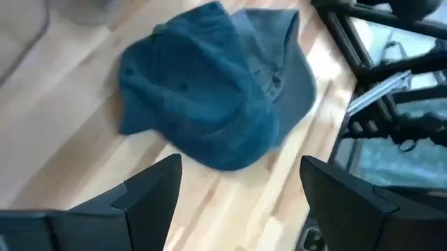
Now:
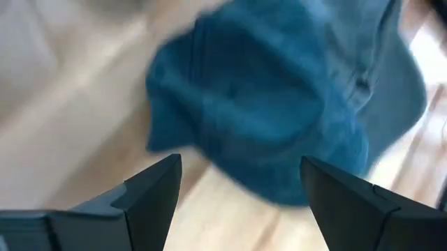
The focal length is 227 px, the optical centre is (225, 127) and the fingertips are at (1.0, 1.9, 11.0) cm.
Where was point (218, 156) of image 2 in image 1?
[174, 135]
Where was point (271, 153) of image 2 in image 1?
[211, 131]
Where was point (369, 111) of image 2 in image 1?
[281, 99]
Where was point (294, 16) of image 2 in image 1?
[226, 32]
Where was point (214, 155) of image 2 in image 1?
[171, 134]
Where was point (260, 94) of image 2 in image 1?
[203, 88]
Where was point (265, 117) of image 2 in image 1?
[207, 105]
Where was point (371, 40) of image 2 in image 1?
[281, 48]
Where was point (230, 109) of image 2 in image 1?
[182, 100]
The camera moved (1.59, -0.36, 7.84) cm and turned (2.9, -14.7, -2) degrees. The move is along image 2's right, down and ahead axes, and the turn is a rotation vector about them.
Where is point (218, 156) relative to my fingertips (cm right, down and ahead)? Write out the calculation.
Match in image 1: (174, 135)
Lens distortion: small
Without the rotation = (174, 135) rotated by (-2.9, 14.7, 2) degrees = (233, 146)
Disparity in x = 233 − 218 = 15 px
Pixels from centre = 233 − 225 = 8 px
Depth = (focal length × move right − pixels from centre × move ahead) / disparity = (227 × 1.59 − 8 × 7.84) / 15 = (360.93 − 62.72) / 15 = 298.21 / 15 = 19.9 cm
Right of the camera = (x − centre x) × depth / focal length = (218 − 225) × 19.9 / 227 = -0.6 cm
Down from the camera = (y − centre y) × depth / focal length = (156 − 127) × 19.9 / 227 = 2.5 cm
From the fingertips = (right, down, depth) − fingertips = (-0.6, 2.5, 19.9) − (1.0, 1.9, 11.0) = (-1.6, 0.6, 8.9) cm
If I closed now, would that point be between the fingertips? no
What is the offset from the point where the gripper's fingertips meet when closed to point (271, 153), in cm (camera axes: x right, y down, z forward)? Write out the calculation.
Match in image 1: (211, 131)
Lens distortion: small
Without the rotation = (211, 131) rotated by (-2.9, 14.7, 2) degrees = (270, 143)
Disparity in y = 143 − 153 = -10 px
Pixels from centre = 143 − 127 = 16 px
Depth = (focal length × move down − pixels from centre × move ahead) / disparity = (227 × (-0.36) − 16 × 7.84) / (-10) = (-81.72 − 125.44) / (-10) = -207.16 / (-10) = 20.7 cm
Right of the camera = (x − centre x) × depth / focal length = (271 − 225) × 20.7 / 227 = 4.2 cm
Down from the camera = (y − centre y) × depth / focal length = (153 − 127) × 20.7 / 227 = 2.4 cm
From the fingertips = (right, down, depth) − fingertips = (4.2, 2.4, 20.7) − (1.0, 1.9, 11.0) = (3.2, 0.5, 9.7) cm
If I closed now, would that point be between the fingertips? no
